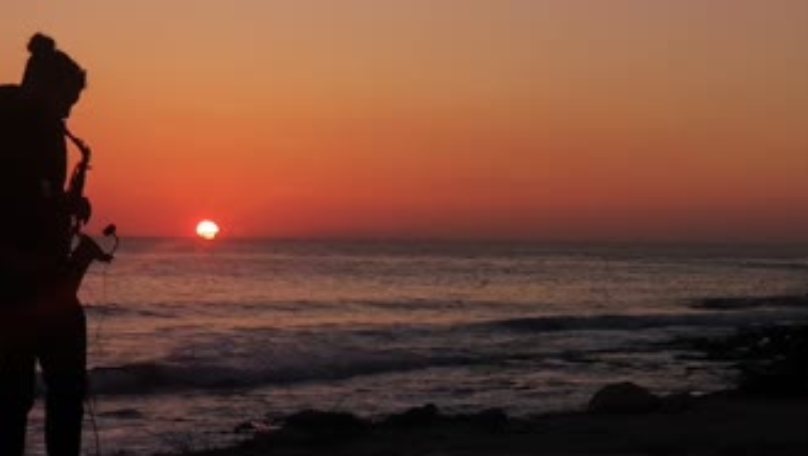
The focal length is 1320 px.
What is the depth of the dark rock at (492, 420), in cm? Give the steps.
Opposite edges: (470, 419), (510, 419)
True span ≈ 35.1 cm
Apparent span = 510 - 470 = 40 px
Depth = focal length * true span / apparent span = 1320 * 35.1 / 40 = 1158.3 cm
